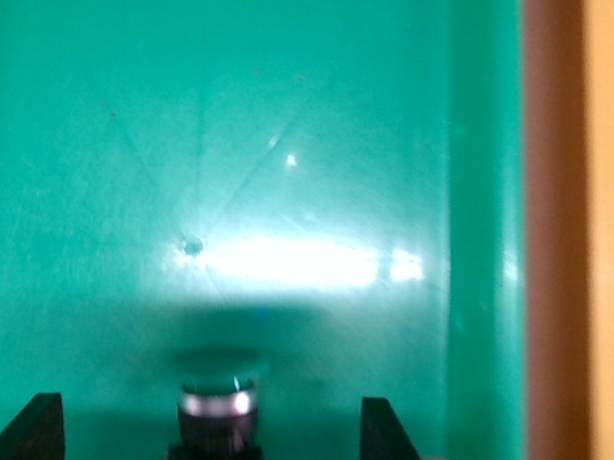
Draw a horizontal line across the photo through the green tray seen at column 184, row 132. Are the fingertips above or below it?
Below

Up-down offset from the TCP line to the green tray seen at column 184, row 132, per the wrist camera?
Up by 3.7 inches

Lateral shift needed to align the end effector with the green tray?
Left by 0.7 inches

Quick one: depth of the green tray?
8.8 inches

